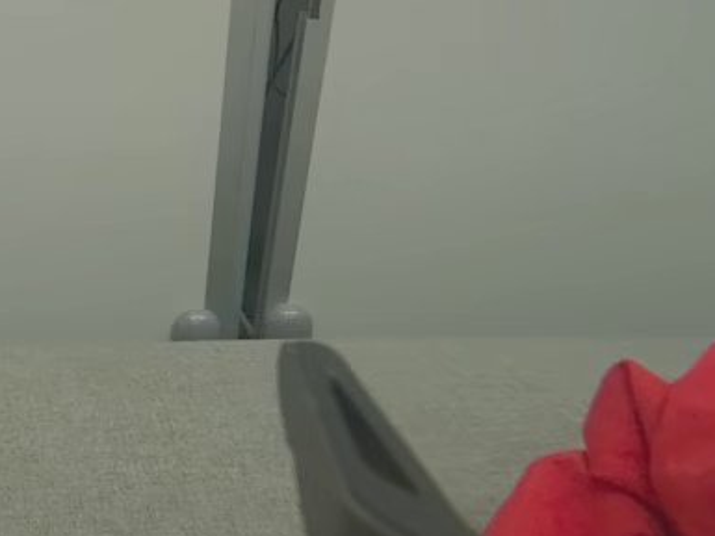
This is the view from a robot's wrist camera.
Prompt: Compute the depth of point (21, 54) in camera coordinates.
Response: approx. 0.594m

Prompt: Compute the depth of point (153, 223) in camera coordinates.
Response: approx. 0.677m

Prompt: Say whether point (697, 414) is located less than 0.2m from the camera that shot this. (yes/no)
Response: no

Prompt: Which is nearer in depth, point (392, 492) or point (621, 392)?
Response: point (392, 492)

